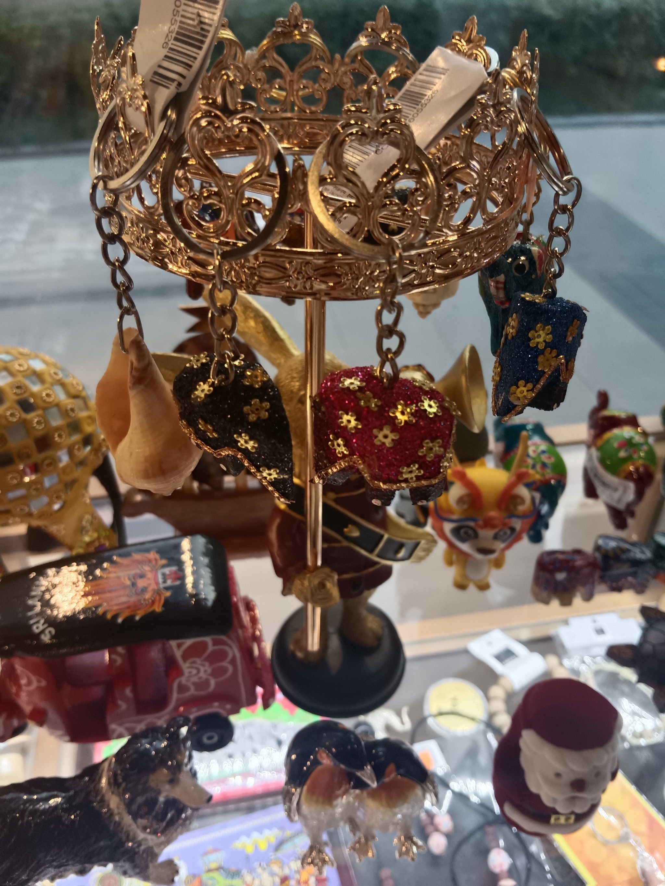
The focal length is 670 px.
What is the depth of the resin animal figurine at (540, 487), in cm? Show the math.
Edge pixels: (495, 418), (542, 540)
Actual size: about 8.9 cm
Size in the image = sqrt((542 - 495)^2 + (540 - 418)^2) = 131 px
Distance = focal length * actual size / size in the image = 670 * 8.9 / 131 = 45.5 cm
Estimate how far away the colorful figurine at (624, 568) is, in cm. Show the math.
Edge pixels: (599, 564), (655, 564)
Actual size: about 3.5 cm
Size in the image = 655 - 599 = 56 px
Distance = focal length * actual size / size in the image = 670 * 3.5 / 56 = 41.9 cm
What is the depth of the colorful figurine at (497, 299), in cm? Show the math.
Edge pixels: (539, 238), (494, 356)
Actual size: about 4.7 cm
Size in the image = sqrt((539 - 494)^2 + (356 - 238)^2) = 126 px
Distance = focal length * actual size / size in the image = 670 * 4.7 / 126 = 25.0 cm
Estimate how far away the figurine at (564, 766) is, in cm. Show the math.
Edge pixels: (558, 677), (558, 833)
Actual size: about 7.1 cm
Size in the image = 833 - 677 = 156 px
Distance = focal length * actual size / size in the image = 670 * 7.1 / 156 = 30.5 cm
